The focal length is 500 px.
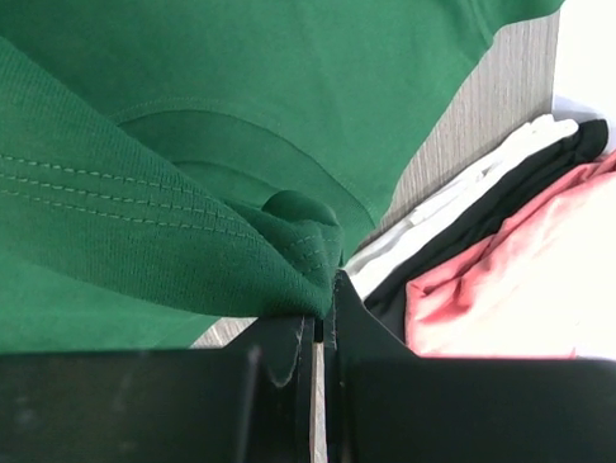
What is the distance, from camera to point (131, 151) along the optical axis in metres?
0.12

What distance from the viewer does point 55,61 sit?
179 mm

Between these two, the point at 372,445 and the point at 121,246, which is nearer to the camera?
the point at 372,445

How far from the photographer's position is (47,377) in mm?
35

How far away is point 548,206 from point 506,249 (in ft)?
0.16

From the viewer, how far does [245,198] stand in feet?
0.83

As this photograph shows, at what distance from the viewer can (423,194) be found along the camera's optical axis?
34.1cm

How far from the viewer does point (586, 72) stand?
36.6cm

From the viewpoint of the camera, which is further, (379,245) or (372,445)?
(379,245)

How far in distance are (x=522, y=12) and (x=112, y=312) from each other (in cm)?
27.9

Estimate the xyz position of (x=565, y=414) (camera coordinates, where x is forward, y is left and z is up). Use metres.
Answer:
(0.032, -0.017, -0.012)

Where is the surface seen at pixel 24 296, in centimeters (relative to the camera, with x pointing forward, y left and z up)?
(19.6, 10.9, -2.5)

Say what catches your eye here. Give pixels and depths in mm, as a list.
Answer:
- bunched hem [292, 231]: 135 mm

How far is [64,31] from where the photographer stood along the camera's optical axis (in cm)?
17.6

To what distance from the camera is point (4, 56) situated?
0.12 meters

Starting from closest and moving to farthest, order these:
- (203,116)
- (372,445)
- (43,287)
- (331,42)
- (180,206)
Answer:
1. (372,445)
2. (180,206)
3. (43,287)
4. (203,116)
5. (331,42)

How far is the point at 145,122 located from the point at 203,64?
35mm

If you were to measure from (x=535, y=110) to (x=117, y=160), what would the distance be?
0.36 m
